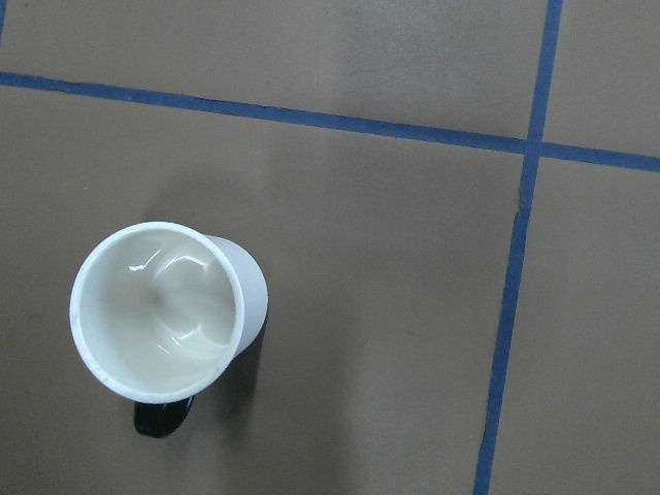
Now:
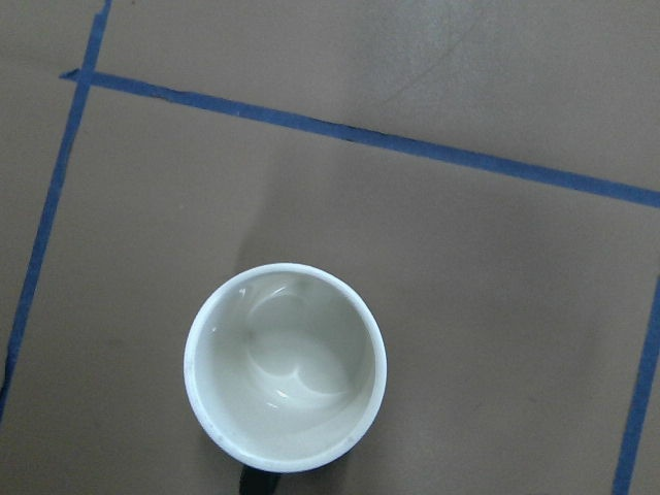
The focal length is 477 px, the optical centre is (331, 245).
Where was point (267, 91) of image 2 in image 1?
[154, 75]
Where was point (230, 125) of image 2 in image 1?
[122, 109]
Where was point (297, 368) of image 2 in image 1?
[200, 324]
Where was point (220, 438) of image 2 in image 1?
[105, 379]
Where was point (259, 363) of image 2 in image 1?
[166, 323]
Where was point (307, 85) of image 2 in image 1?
[190, 66]
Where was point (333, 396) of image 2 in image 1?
hidden
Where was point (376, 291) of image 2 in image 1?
[267, 249]
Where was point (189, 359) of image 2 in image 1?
[74, 313]
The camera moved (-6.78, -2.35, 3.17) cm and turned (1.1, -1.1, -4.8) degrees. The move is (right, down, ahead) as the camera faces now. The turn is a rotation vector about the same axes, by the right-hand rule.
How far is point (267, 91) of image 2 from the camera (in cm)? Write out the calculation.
In image 1: (154, 75)
Lens distortion: small
Without the rotation = (154, 75) rotated by (-1.1, 1.1, 4.8) degrees = (180, 73)
Shift in x = 180 − 267 = -87 px
Pixels from centre = 180 − 331 = -151 px
Depth = (focal length × move right − pixels from centre × move ahead) / shift = (477 × (-6.78) − (-151) × 3.17) / (-87) = (-3234.06 − (-478.67)) / (-87) = -2755.39 / (-87) = 31.7 cm
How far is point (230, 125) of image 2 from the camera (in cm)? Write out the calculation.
In image 1: (122, 109)
Lens distortion: small
Without the rotation = (122, 109) rotated by (-1.1, 1.1, 4.8) degrees = (145, 104)
Shift in x = 145 − 230 = -85 px
Pixels from centre = 145 − 331 = -186 px
Depth = (focal length × move right − pixels from centre × move ahead) / shift = (477 × (-6.78) − (-186) × 3.17) / (-85) = (-3234.06 − (-589.62)) / (-85) = -2644.44 / (-85) = 31.1 cm
